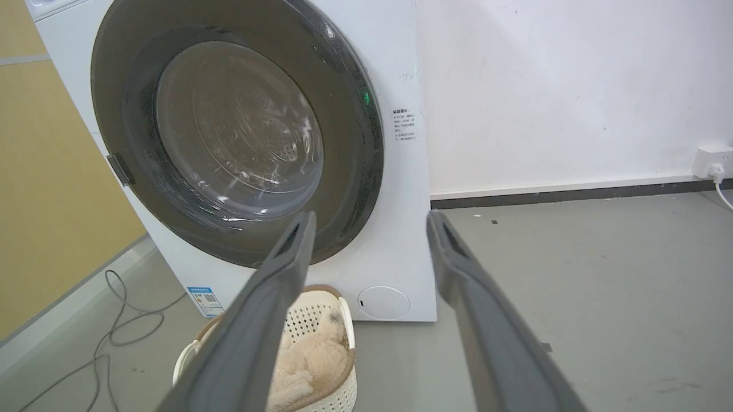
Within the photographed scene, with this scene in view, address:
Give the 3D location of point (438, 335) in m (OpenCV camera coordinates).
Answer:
(0.165, 0.297, 0.629)

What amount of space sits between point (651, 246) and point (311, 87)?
96.3 cm

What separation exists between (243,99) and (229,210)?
0.223m

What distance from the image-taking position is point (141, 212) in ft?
1.912

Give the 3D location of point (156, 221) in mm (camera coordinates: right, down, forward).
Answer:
(-452, 37, 591)

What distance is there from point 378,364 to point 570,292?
490 mm

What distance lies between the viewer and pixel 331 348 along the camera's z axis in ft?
1.684

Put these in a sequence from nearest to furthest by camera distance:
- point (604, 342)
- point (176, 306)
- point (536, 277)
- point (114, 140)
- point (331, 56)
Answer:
point (331, 56) < point (114, 140) < point (604, 342) < point (536, 277) < point (176, 306)

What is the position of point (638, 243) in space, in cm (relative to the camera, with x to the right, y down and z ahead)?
(76.5, 10.9, 75.3)

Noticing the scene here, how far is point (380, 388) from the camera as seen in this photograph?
550mm

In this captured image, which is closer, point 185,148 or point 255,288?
point 255,288

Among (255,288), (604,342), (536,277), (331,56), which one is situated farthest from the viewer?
(536,277)

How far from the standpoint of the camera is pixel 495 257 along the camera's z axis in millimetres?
810

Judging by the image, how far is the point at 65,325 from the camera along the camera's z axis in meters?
0.848

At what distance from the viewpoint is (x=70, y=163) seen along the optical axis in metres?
0.894

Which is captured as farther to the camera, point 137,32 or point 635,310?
point 635,310

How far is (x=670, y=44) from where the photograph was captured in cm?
71.3

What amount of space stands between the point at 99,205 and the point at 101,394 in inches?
26.23

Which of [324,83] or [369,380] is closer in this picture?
[324,83]

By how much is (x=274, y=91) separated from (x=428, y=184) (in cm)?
29.0

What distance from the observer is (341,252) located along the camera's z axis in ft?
1.828

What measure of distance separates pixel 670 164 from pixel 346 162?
111.9cm

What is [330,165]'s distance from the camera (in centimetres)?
44.5
